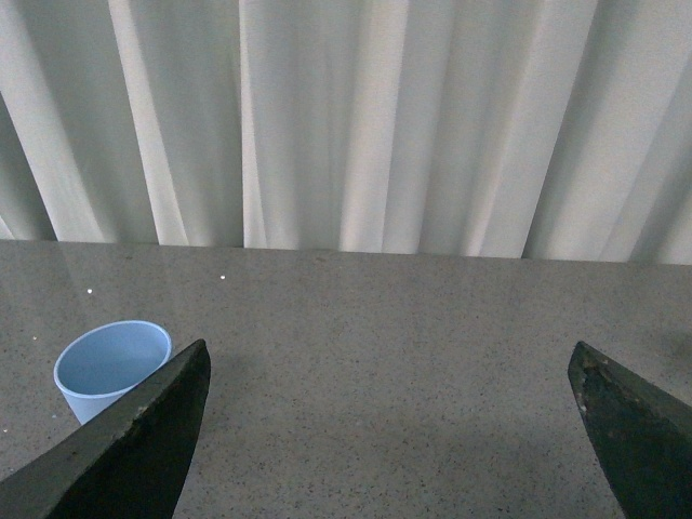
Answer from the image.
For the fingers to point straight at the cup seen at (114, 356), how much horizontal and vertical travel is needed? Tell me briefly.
20 cm left and 18 cm down, roughly.

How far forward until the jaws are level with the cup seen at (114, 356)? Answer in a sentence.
That'd be 20 cm.

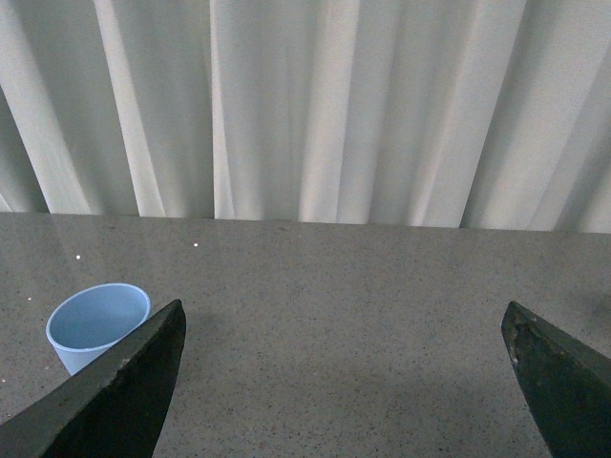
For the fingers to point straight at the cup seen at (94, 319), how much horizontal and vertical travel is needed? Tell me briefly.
21 cm left and 18 cm down, roughly.

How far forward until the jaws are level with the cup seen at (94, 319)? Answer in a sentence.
That'd be 19 cm.

